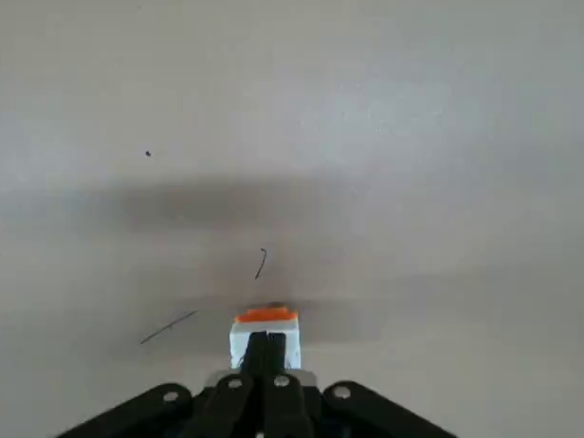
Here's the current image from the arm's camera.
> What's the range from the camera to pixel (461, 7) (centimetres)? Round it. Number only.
21
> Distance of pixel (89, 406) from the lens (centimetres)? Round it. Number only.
25
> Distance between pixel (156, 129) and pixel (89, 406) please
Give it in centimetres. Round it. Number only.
19
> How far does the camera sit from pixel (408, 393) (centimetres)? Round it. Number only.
25
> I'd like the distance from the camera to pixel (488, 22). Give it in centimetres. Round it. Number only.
21
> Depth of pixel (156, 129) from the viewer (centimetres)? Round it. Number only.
22
